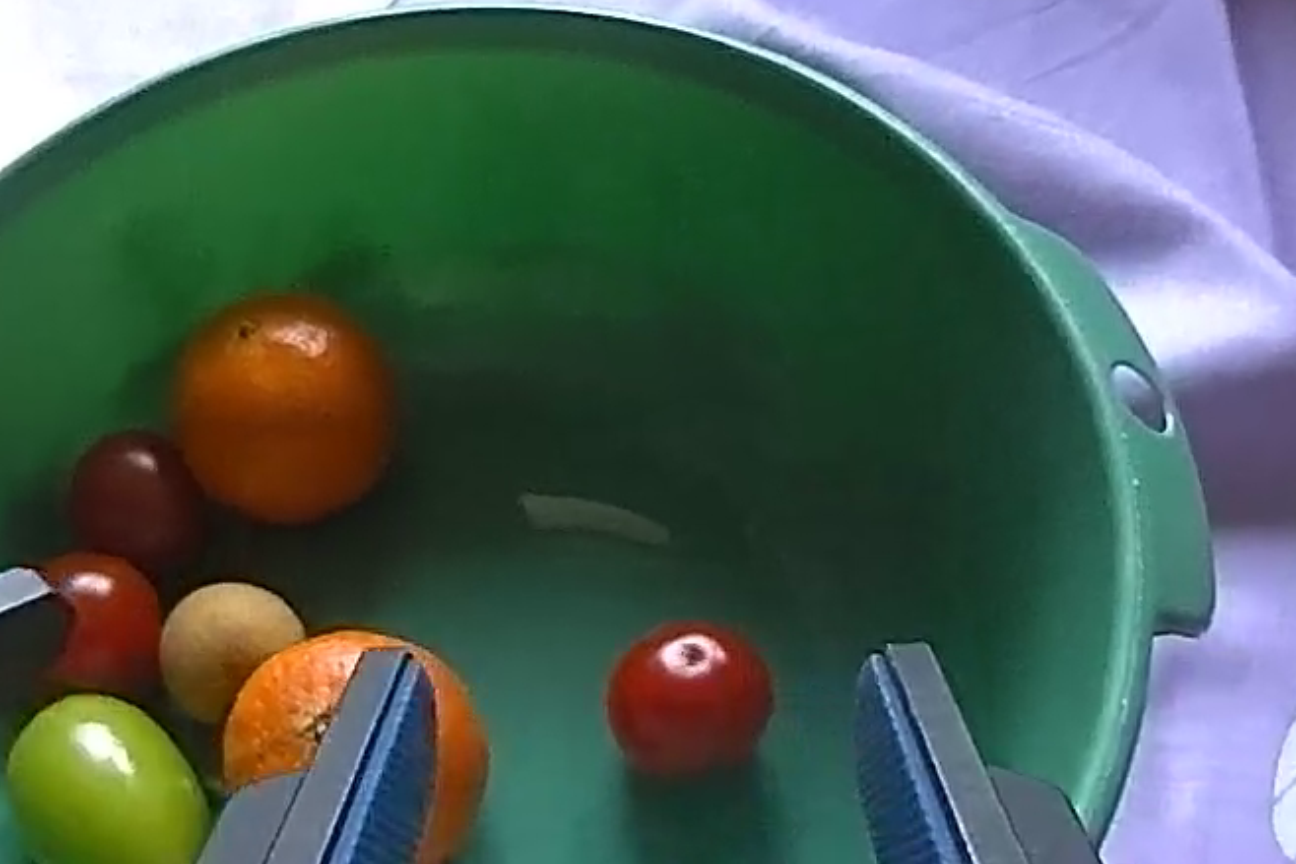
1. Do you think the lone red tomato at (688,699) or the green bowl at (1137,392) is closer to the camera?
green bowl
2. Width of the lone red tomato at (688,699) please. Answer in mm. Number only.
27
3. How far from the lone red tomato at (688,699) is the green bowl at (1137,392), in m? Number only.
0.084
